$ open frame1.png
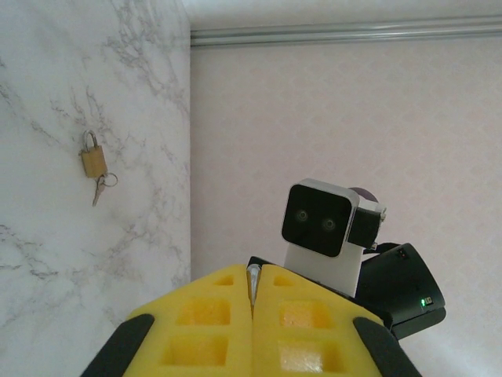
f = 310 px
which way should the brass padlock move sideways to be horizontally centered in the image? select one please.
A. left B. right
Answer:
B. right
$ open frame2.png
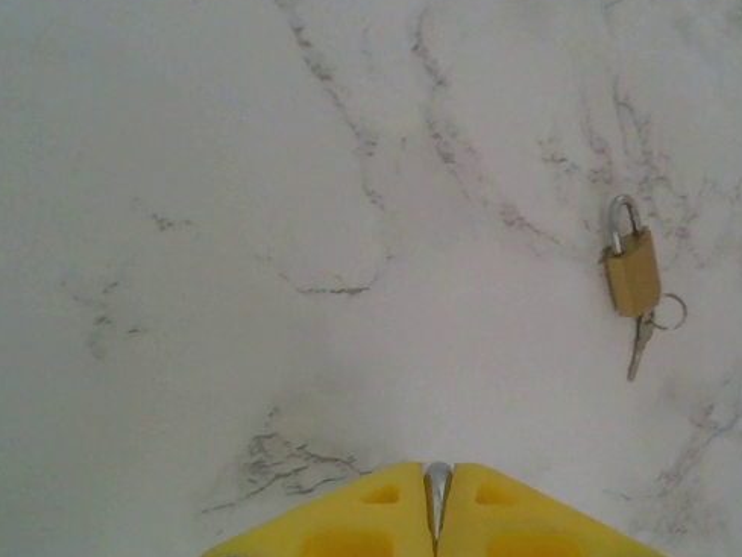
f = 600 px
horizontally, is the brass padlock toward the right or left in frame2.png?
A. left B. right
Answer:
B. right
